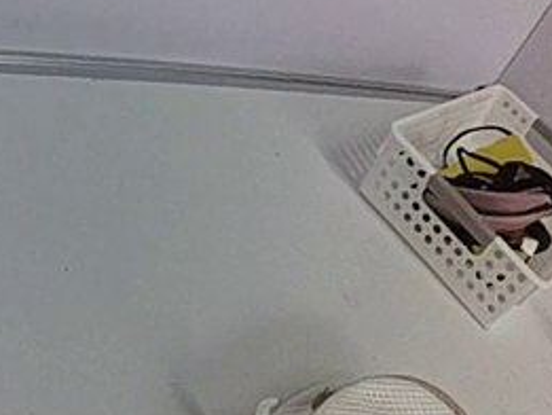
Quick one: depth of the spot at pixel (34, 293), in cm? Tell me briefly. 46.3 cm.
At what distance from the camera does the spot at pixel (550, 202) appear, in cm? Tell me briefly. Close to 64.2 cm.
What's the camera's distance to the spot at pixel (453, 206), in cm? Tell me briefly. The camera is 63.3 cm from the spot at pixel (453, 206).
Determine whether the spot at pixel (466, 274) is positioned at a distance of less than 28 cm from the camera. nope
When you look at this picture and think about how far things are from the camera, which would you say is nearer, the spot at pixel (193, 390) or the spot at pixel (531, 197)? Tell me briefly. I'd say the spot at pixel (193, 390).
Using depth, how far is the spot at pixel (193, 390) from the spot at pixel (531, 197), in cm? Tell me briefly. About 35.9 cm apart.
